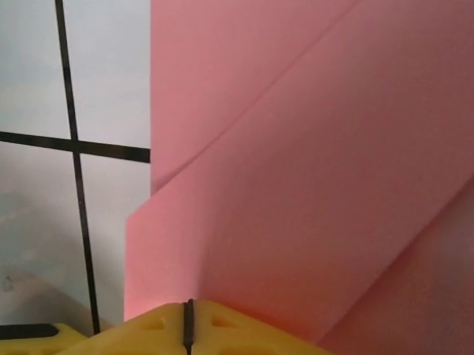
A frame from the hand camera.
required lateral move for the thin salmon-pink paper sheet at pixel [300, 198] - right
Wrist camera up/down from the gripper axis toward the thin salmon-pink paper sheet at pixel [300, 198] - up
